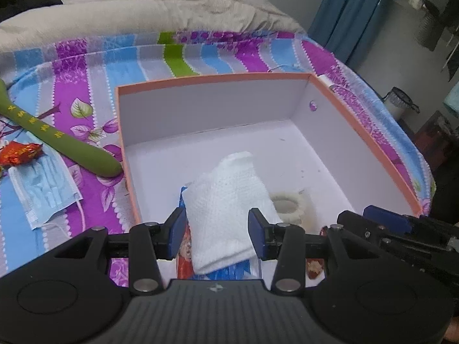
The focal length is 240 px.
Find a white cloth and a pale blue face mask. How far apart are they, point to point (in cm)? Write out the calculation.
White cloth: pixel (219, 200), depth ~ 27.1 cm
Pale blue face mask: pixel (45, 186), depth ~ 28.9 cm
Offset across the image ~ 25.6 cm
Depth offset = 28.9 - 27.1 = 1.8 cm
Distance = sqrt(offset across the image**2 + depth offset**2) = sqrt(25.6**2 + 1.8**2) = 25.7 cm
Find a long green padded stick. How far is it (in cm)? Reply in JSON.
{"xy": [88, 157], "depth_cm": 32.0}
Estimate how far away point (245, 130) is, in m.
0.439
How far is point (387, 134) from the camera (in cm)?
52.2
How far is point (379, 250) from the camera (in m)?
0.070
